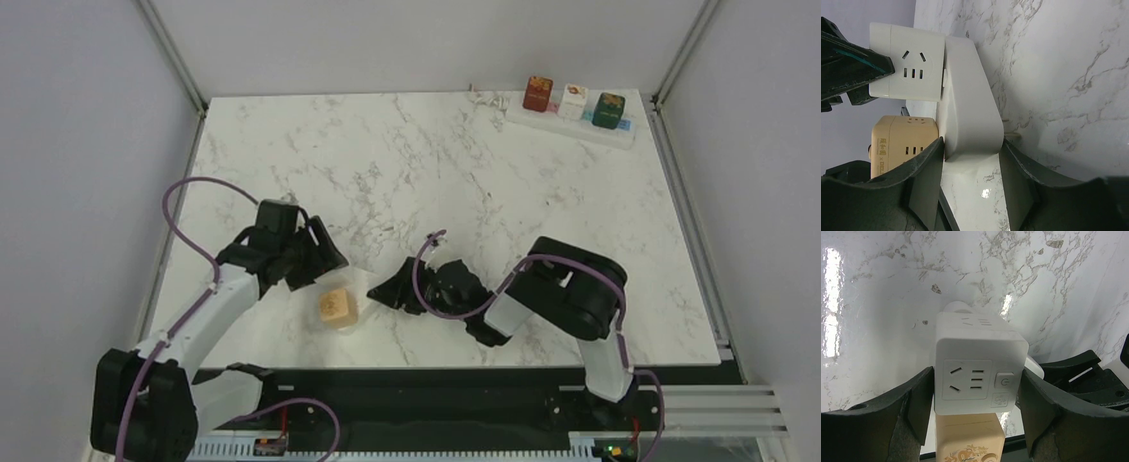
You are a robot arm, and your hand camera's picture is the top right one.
### how far forward must the claw go to be level with the white power strip located at x=967, y=96
Report lengths in m.
0.013m

### distance left right from fingers to the white power strip located at x=967, y=96, in m?
left 0.002m

